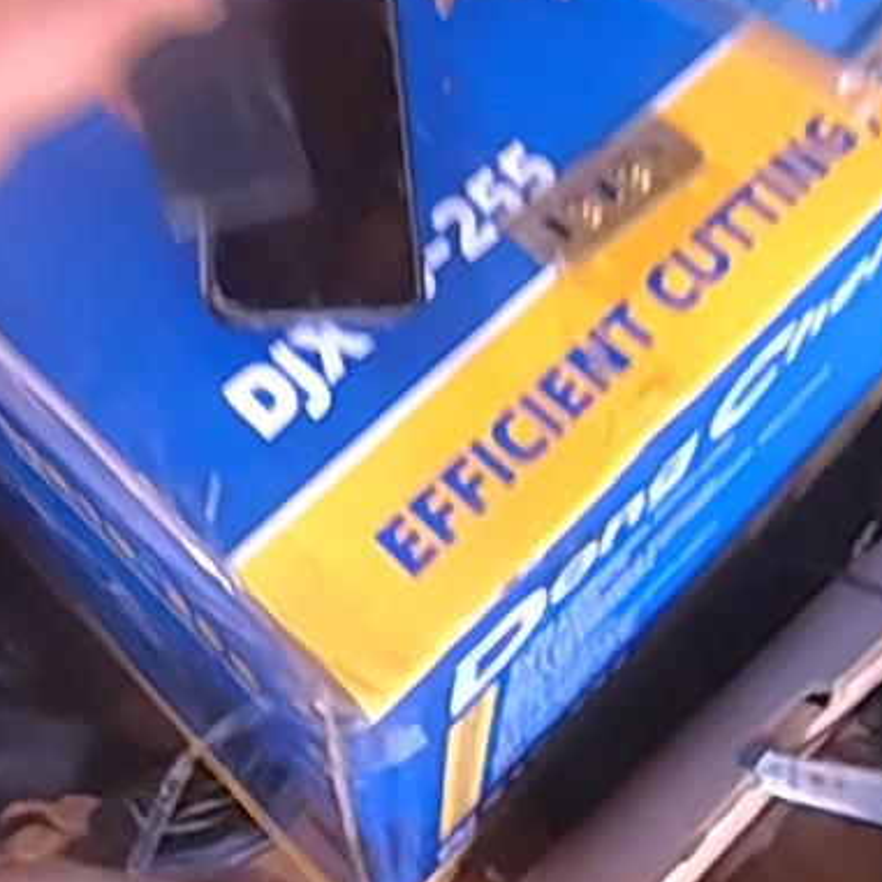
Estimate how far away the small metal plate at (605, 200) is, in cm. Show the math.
Opposite edges: (526, 252), (685, 135)
Physical size ≈ 7.2 cm
Size in pixels = √((685 - 526)² + (252 - 135)²) = 197 px
Focal length ≈ 1340 px
Distance = focal length · physical size / size in pixels = 1340 · 7.2 / 197 = 49.0 cm
